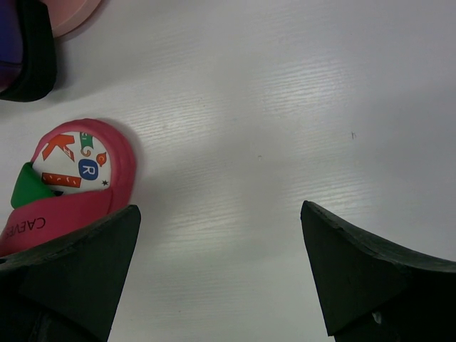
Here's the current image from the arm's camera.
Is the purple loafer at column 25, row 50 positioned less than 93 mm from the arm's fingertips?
no
